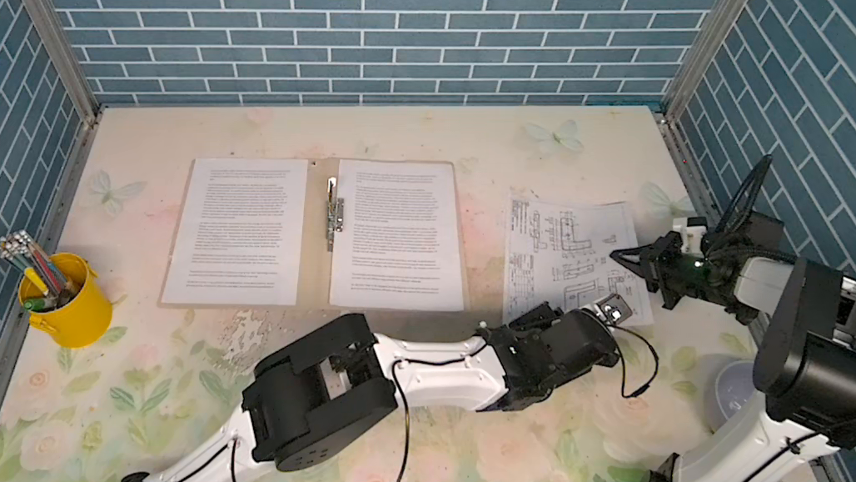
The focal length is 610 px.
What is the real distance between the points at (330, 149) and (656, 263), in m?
0.589
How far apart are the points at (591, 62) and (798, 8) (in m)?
0.349
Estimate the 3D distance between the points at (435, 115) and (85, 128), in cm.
72.5
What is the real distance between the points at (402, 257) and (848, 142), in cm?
64.9
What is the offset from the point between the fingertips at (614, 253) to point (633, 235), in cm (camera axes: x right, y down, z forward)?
4.1, -2.6, 2.3
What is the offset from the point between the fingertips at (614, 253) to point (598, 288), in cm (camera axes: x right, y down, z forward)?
-4.3, 4.4, -4.5
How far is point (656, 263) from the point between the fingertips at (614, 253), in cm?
10.6
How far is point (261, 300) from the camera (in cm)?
96.6
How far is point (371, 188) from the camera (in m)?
1.108
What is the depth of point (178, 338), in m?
0.928
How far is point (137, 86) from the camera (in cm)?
124.4
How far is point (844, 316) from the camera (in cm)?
54.2
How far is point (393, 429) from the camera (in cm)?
84.8
